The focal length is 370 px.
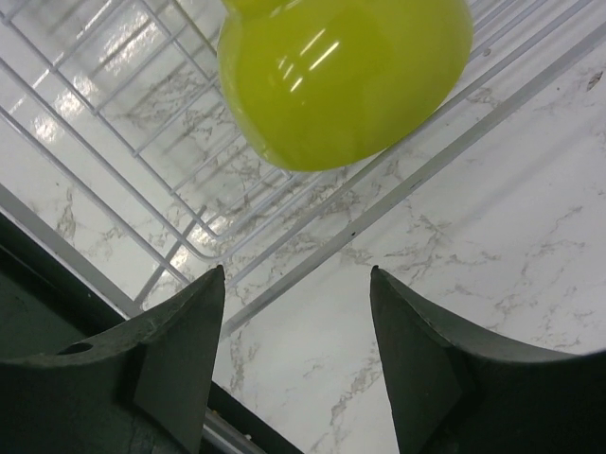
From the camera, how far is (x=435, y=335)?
83mm

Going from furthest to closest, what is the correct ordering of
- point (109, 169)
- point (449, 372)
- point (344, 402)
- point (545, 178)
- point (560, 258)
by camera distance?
point (344, 402)
point (560, 258)
point (545, 178)
point (109, 169)
point (449, 372)

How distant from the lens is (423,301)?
0.11 meters

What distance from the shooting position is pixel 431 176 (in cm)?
26.1

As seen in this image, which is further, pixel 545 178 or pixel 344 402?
pixel 344 402

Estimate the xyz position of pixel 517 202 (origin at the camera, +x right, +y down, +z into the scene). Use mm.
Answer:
(161, -19, 273)

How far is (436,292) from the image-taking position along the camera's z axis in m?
0.29

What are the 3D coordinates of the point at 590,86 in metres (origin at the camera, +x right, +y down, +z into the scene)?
(0.197, -0.096, 0.249)

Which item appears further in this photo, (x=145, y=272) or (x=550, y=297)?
(x=550, y=297)

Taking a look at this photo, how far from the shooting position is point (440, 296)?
0.29 metres

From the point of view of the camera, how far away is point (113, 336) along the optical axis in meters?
0.09

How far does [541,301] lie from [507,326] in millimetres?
34

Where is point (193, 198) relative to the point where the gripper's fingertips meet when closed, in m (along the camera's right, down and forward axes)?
(-0.072, -0.041, 0.105)

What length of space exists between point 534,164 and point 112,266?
0.31 metres

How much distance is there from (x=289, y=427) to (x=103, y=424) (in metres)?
0.30

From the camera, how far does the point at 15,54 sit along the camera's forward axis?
21.8cm

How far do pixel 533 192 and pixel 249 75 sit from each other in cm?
23.6

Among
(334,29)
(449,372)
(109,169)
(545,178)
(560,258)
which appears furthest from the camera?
(560,258)

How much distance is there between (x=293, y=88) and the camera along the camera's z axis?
13.0cm

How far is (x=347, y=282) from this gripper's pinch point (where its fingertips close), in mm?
142

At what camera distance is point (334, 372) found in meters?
0.31

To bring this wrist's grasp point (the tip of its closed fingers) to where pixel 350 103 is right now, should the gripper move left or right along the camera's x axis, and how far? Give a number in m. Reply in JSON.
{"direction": "right", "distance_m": 0.020}

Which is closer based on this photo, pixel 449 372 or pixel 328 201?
pixel 449 372

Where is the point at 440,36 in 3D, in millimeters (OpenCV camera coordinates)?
(51, -70, 135)

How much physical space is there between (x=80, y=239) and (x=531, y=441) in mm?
279

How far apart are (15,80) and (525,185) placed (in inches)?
13.60

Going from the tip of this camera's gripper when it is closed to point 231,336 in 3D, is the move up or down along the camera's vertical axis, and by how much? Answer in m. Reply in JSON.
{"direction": "down", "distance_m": 0.065}
